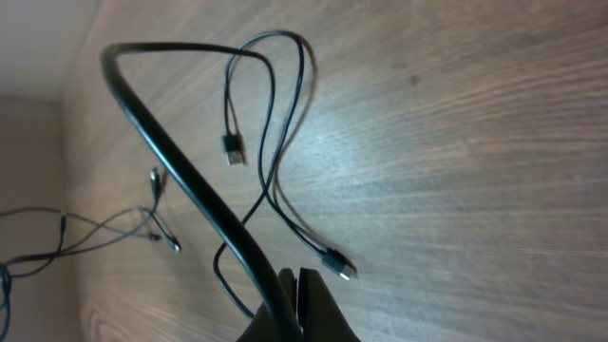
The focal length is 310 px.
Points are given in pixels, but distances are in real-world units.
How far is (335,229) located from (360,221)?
22 millimetres

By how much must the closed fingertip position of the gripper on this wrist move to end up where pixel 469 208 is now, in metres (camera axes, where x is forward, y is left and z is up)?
(0.061, -0.086, 0.015)

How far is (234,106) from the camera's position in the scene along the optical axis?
0.287 meters

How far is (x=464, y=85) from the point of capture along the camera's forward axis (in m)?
0.154

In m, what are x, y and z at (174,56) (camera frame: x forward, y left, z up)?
(0.364, 0.150, 0.135)

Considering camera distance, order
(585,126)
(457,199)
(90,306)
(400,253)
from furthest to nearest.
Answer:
(90,306) > (400,253) > (457,199) > (585,126)

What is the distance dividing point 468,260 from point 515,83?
0.292 feet

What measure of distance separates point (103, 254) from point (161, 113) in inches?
16.02

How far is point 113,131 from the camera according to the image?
0.535m

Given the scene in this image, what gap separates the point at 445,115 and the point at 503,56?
0.036 meters

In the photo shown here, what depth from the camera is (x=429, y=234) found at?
0.170m

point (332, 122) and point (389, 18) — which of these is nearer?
point (389, 18)

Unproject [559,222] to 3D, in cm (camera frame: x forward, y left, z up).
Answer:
(13.2, -11.2, -2.3)

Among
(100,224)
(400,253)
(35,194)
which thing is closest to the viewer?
(400,253)

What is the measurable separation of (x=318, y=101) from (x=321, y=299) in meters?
0.167

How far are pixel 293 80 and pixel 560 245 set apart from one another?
0.611 ft

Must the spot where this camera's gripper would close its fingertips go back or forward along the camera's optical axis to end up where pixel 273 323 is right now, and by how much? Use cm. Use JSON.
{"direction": "back", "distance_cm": 3.4}

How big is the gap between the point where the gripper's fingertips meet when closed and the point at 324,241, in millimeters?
130

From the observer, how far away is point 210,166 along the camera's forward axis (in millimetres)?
322

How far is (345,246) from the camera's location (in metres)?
0.210

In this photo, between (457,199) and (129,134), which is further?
(129,134)

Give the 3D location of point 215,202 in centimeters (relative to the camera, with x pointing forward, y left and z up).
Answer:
(6.4, 1.8, -0.7)

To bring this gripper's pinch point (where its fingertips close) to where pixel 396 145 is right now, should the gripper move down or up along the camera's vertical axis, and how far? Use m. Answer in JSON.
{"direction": "up", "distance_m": 0.049}

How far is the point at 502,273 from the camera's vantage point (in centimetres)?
14.8

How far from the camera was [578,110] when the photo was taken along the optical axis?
12.6 cm

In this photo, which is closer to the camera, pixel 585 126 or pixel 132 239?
pixel 585 126

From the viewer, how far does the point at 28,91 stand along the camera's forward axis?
789mm
